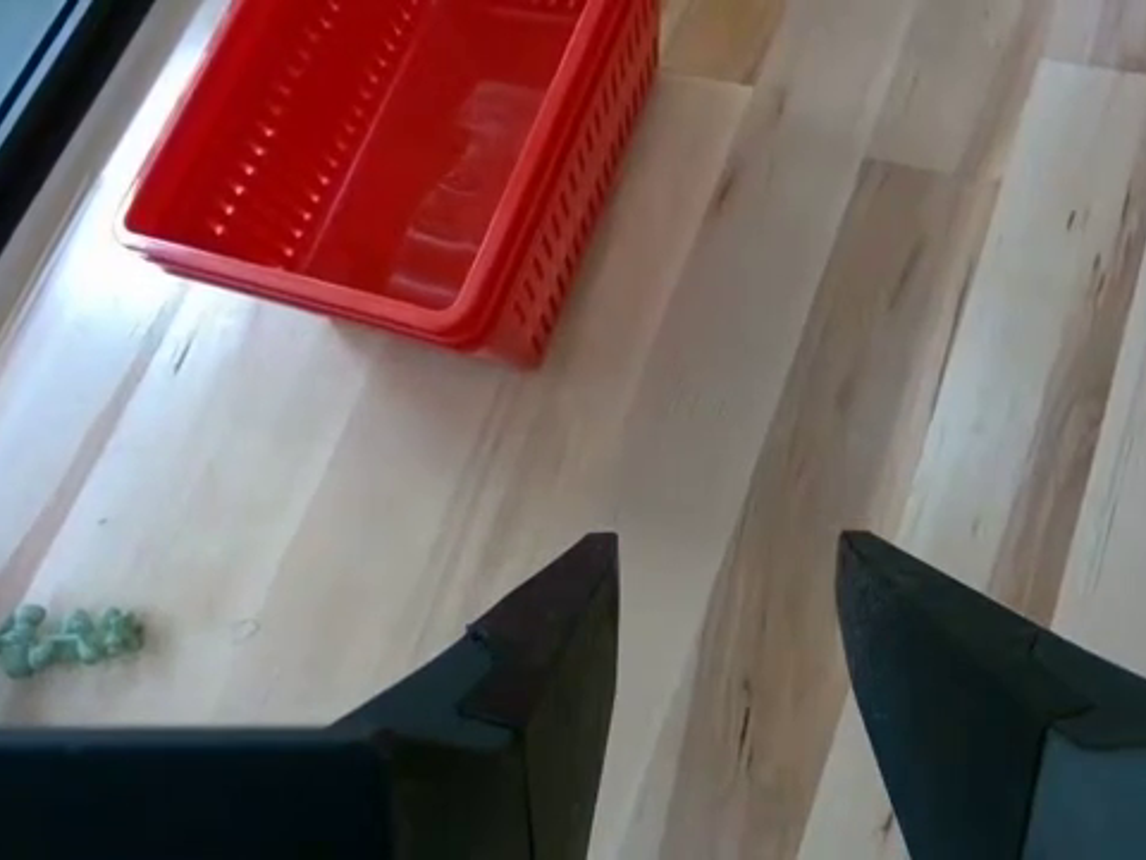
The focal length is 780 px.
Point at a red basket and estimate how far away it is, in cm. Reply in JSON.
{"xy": [371, 187], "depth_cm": 26.8}
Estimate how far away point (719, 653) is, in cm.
21.9
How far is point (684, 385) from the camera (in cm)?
24.4
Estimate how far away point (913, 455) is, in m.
0.225
